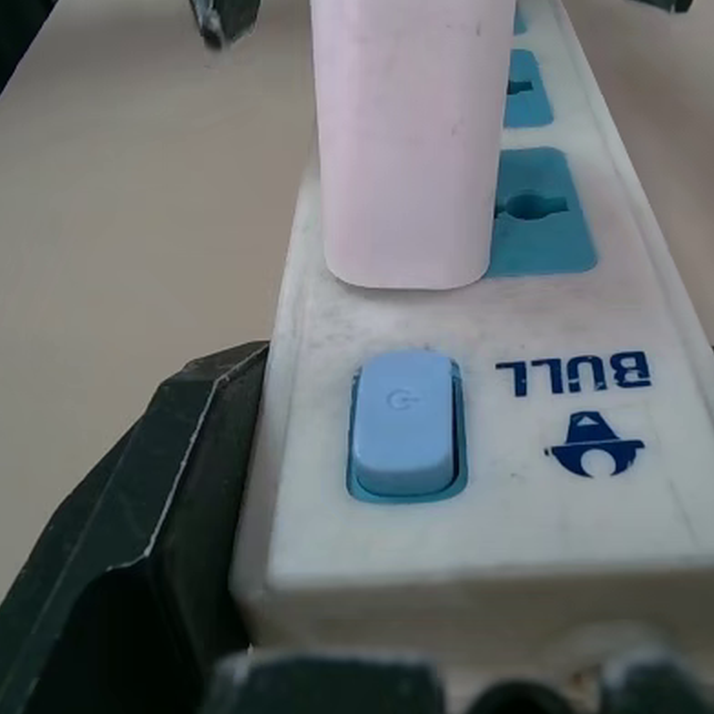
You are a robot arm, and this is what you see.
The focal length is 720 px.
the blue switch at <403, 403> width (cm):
1.1
